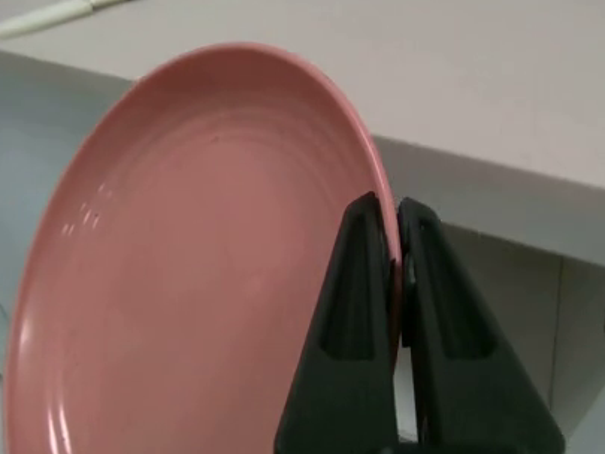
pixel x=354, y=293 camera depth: 9.1 cm.
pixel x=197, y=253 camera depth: 17.3 cm.
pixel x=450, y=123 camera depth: 31.4 cm.
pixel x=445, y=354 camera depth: 7.9 cm.
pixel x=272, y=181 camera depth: 15.7 cm.
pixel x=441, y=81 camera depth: 36.4 cm.
